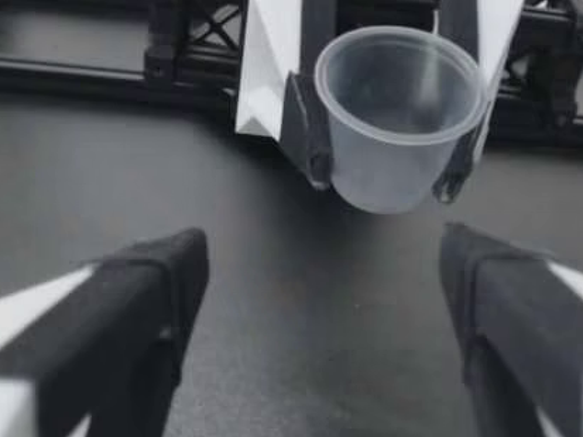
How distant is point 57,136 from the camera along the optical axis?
2.108 ft

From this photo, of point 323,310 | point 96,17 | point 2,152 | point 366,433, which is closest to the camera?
point 366,433

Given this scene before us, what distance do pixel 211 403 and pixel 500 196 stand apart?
286 millimetres

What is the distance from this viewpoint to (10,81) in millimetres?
699

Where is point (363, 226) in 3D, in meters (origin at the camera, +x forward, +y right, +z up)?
(0.579, 0.046, -0.005)

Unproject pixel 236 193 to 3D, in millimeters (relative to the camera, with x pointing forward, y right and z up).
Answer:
(600, -37, 16)

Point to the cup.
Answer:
[398, 110]

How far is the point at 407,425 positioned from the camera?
435 mm

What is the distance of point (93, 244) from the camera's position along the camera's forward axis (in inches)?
21.17

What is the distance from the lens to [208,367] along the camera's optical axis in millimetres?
457

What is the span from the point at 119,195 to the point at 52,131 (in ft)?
0.32

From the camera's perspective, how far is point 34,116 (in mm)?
665

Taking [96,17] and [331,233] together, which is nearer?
[331,233]

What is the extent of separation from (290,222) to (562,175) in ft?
0.72

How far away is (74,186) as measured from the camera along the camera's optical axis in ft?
1.94

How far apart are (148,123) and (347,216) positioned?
0.585 feet

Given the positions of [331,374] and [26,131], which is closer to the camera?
[331,374]

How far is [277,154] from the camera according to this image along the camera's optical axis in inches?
25.49
